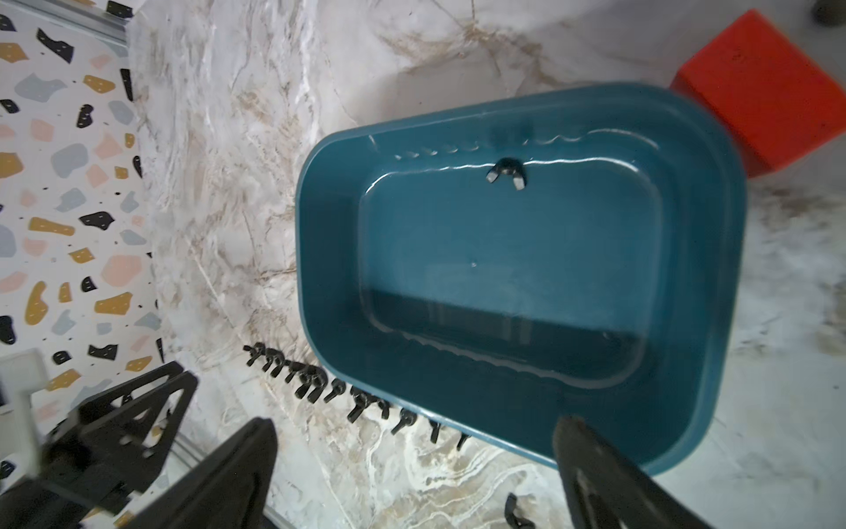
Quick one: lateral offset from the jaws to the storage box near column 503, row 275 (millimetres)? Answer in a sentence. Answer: The side-to-side move that centers the gripper on the storage box near column 503, row 275 is 60 mm to the right.
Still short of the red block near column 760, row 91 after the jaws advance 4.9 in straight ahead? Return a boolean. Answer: false
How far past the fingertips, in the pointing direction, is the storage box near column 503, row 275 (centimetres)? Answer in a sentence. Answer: The approach-axis offset between the TCP and the storage box near column 503, row 275 is 12.3 cm.
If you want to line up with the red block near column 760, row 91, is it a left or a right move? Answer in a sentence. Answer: For alignment with the red block near column 760, row 91, the direction of travel is right.
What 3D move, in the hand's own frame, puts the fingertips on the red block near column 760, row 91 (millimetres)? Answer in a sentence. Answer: In the gripper's frame, the offset from the fingertips to the red block near column 760, row 91 is 140 mm to the right, 92 mm up and 76 mm forward.
